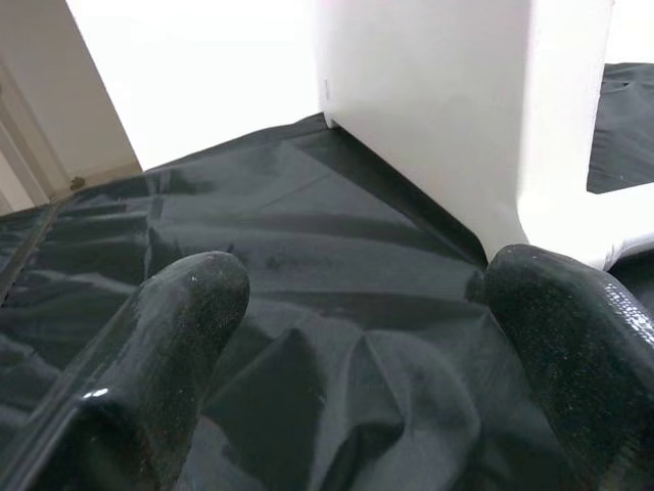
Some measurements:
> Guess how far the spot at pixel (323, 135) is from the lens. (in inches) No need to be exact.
25 in
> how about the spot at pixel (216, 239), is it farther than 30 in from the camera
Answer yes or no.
No
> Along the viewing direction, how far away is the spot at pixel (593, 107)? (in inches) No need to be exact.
8 in
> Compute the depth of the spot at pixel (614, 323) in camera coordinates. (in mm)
63 mm
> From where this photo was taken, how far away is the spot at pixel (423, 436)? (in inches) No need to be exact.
7 in
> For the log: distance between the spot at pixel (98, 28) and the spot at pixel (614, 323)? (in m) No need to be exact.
0.74 m
